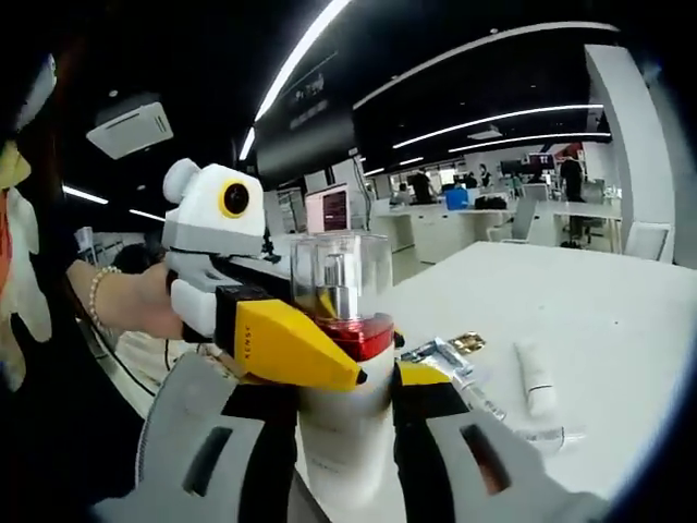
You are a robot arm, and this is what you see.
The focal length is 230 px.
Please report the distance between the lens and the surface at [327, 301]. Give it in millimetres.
88 millimetres

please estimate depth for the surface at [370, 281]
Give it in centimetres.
9.2 centimetres

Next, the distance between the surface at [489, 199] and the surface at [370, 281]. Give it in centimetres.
276.7 centimetres

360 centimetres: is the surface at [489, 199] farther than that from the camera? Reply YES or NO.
NO

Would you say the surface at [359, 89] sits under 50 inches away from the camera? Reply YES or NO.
NO

